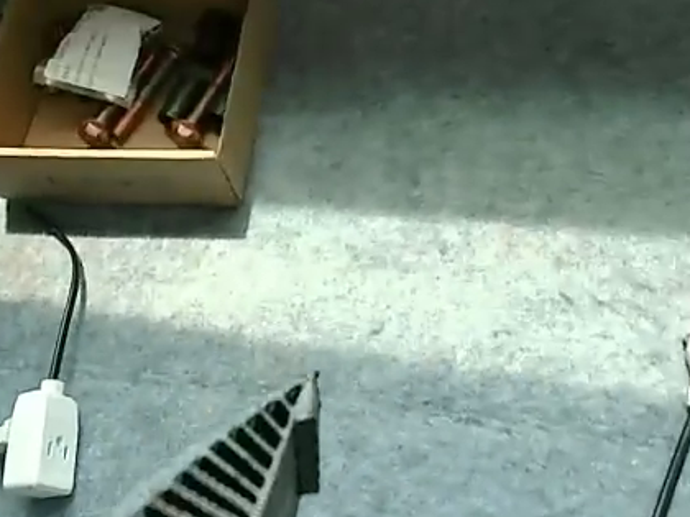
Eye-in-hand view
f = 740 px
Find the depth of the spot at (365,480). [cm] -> about 35.4 centimetres
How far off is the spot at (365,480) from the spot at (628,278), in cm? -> about 16.9 centimetres
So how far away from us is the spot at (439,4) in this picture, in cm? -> about 48.7 centimetres
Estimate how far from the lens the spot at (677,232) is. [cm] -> about 38.7 centimetres
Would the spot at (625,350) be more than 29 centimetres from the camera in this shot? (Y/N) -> Y
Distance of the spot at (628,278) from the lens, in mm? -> about 380 millimetres
